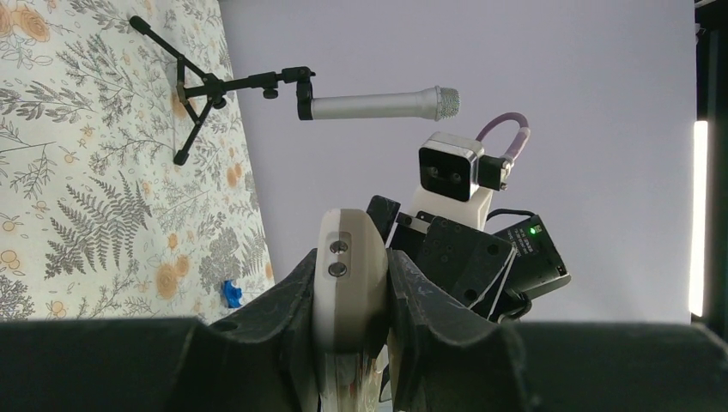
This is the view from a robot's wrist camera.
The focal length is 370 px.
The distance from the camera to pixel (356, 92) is 80.2 cm.
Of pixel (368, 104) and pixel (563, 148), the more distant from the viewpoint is pixel (563, 148).
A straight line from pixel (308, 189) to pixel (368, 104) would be 35.9 cm long.
